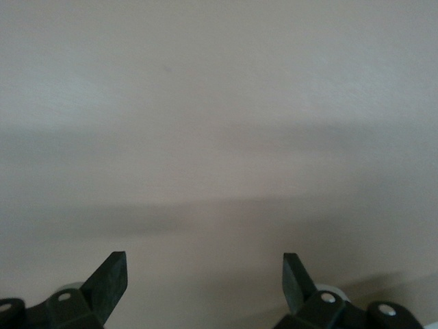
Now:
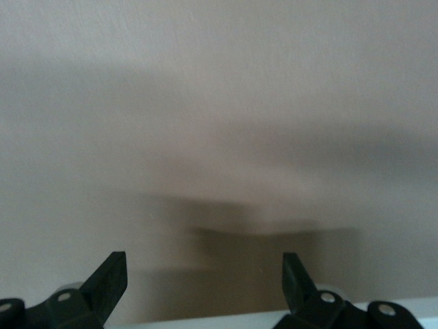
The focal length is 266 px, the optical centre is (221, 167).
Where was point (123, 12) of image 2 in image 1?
[259, 196]
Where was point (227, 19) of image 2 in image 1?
[313, 186]
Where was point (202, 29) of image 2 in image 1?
[301, 194]
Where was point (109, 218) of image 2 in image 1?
[259, 304]
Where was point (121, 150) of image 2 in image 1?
[264, 264]
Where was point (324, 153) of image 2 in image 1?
[376, 237]
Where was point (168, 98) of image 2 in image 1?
[287, 231]
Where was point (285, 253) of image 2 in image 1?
on the gripper
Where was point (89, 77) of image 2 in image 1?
[244, 231]
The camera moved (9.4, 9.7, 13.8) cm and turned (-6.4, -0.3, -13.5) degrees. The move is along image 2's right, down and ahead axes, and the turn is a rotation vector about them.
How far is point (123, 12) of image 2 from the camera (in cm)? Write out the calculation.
In image 1: (259, 196)
Lens distortion: small
Without the rotation = (259, 196) rotated by (6.4, 0.3, 13.5) degrees = (256, 175)
Disparity in y = 175 - 12 = 163 px
Pixels from centre = 175 - 167 = 8 px
Depth = (focal length · move down - pixels from centre · move ahead) / disparity = (266 · 9.7 - 8 · 13.8) / 163 = (2580.2 - 110.4) / 163 = 2469.8 / 163 = 15.2 cm
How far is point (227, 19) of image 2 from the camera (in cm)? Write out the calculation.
In image 1: (313, 186)
Lens distortion: small
Without the rotation = (313, 186) rotated by (6.4, 0.3, 13.5) degrees = (310, 178)
Disparity in y = 178 - 19 = 159 px
Pixels from centre = 178 - 167 = 11 px
Depth = (focal length · move down - pixels from centre · move ahead) / disparity = (266 · 9.7 - 11 · 13.8) / 159 = (2580.2 - 151.8) / 159 = 2428.4 / 159 = 15.3 cm
